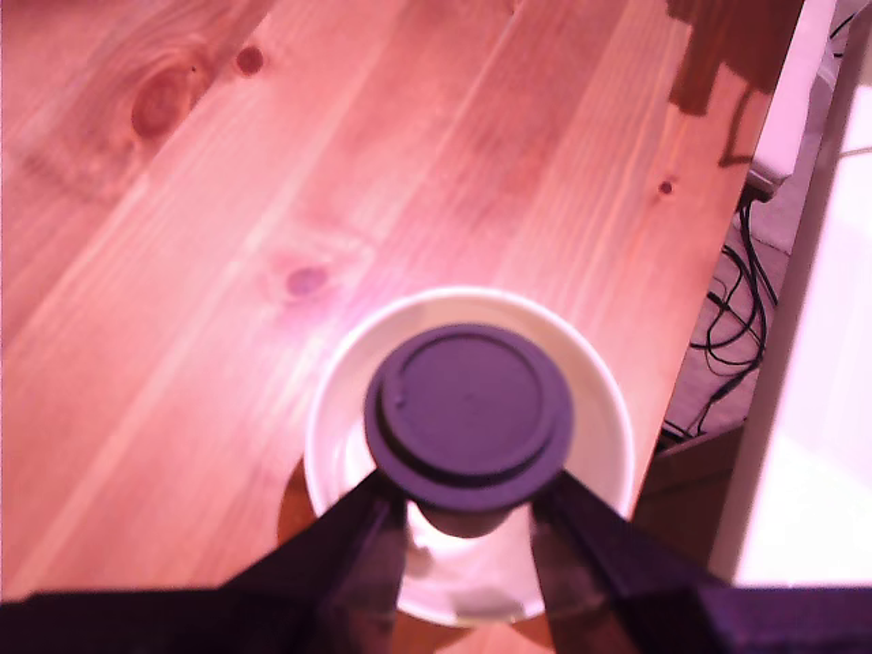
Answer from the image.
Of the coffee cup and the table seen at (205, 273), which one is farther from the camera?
table
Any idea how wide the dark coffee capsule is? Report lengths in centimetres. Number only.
3.6
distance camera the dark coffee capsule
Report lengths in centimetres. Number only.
10.2
